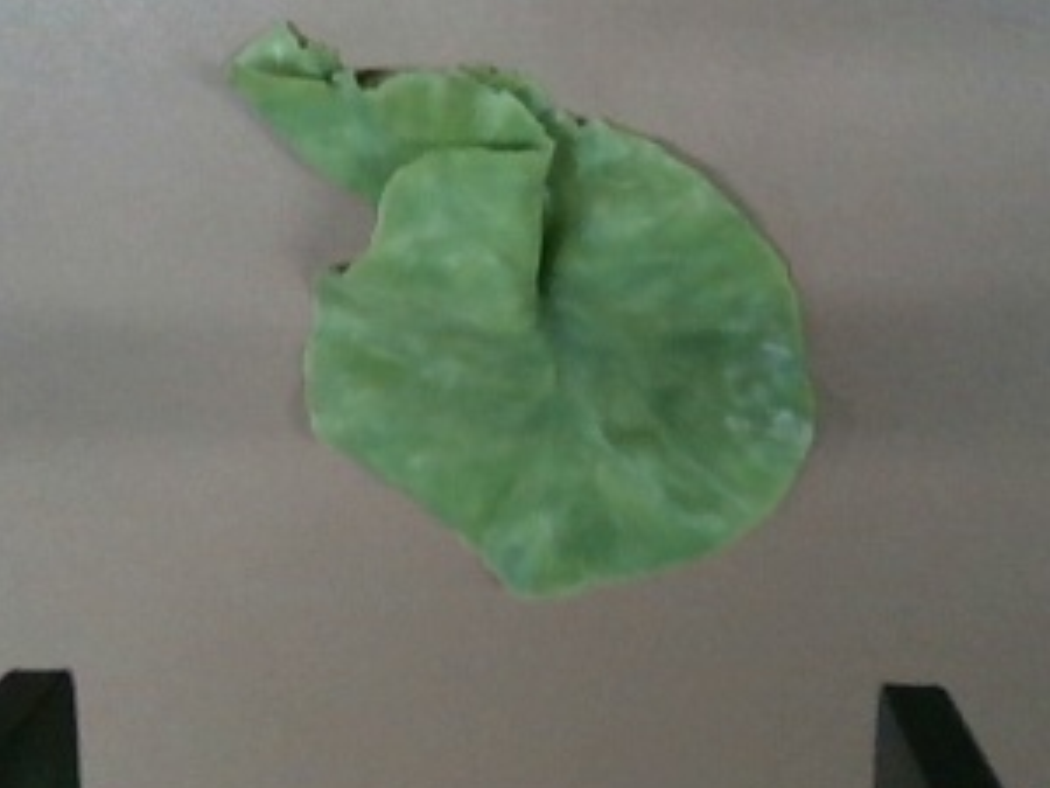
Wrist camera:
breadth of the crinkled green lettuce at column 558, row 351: 10.0 centimetres.
